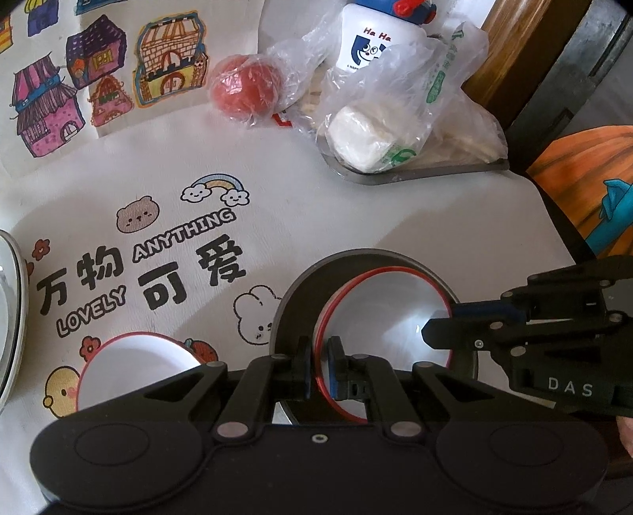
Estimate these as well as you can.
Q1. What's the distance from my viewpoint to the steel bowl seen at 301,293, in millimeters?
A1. Roughly 152 millimeters.

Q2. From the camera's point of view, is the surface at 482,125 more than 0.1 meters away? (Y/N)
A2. Y.

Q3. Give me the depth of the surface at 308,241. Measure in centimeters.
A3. Roughly 23.2 centimeters.

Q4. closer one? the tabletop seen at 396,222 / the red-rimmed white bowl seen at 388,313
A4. The red-rimmed white bowl.

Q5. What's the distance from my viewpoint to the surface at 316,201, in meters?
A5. Roughly 0.253 meters.

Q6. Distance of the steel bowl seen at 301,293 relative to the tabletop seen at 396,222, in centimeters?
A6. Roughly 14.8 centimeters.

